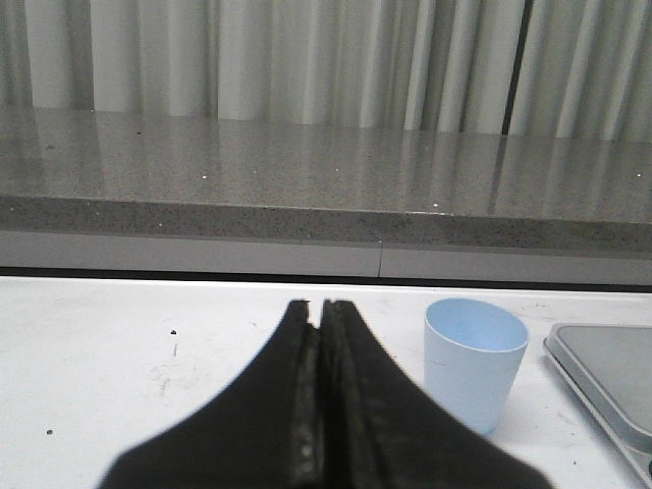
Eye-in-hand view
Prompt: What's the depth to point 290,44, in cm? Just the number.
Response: 112.3

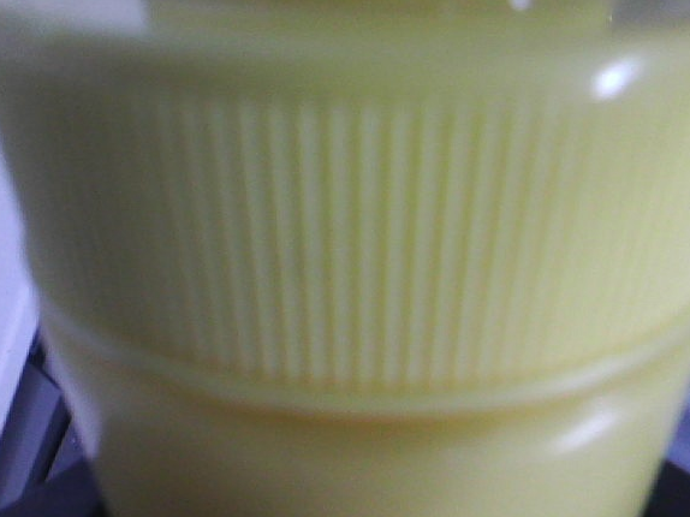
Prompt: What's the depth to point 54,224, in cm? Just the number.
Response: 8.0

